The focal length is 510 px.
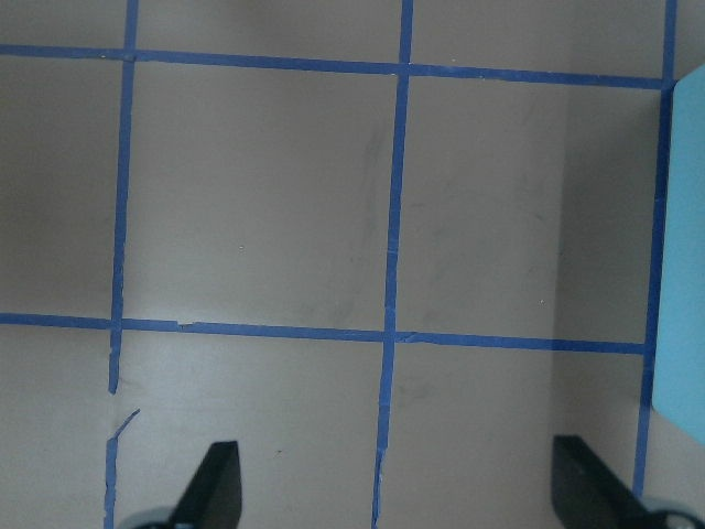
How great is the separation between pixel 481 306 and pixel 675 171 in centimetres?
20.4

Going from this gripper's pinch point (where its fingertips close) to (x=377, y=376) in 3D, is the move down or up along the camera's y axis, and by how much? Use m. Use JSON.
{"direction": "down", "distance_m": 0.045}

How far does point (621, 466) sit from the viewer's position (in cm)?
47.0

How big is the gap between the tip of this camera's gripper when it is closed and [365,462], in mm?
332

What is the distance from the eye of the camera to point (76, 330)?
0.46 m

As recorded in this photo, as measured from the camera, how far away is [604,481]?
118mm

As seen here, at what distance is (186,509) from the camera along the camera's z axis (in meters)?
0.11

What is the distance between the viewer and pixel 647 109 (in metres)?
0.46

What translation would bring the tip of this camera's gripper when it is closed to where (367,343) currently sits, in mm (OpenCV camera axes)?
(-3, 15, 304)

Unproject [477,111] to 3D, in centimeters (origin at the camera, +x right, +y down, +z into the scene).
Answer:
(10.6, -13.4, 45.7)

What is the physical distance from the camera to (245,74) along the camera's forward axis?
0.45 m

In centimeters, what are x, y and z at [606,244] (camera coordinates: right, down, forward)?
(22.5, -1.5, 46.2)

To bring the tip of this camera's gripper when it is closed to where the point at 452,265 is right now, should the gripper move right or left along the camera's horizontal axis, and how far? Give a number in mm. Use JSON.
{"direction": "right", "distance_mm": 73}

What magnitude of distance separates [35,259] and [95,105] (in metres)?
0.15

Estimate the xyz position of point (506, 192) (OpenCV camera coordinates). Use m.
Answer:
(0.133, -0.062, 0.460)

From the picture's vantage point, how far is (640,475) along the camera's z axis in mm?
471

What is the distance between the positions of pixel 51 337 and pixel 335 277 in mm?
262

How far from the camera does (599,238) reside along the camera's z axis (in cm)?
46.2

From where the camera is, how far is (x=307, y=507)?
1.536ft

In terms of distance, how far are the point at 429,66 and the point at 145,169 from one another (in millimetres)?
269

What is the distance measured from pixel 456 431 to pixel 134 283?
32.2 cm

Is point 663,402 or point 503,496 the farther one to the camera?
point 503,496

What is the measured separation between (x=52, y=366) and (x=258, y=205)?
9.34 inches
